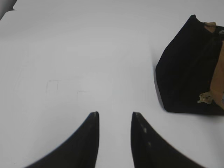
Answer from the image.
<question>Tell me how much farther the gripper must advance to line up with the black bag at pixel (190, 73). Answer in cm. Tell me briefly.</question>
<answer>About 23.8 cm along the axis.</answer>
<question>Relative to the gripper, how far over to the left or right is the black bag at pixel (190, 73)? Answer in cm. Tell me briefly.</question>
<answer>About 15.7 cm to the right, I think.</answer>
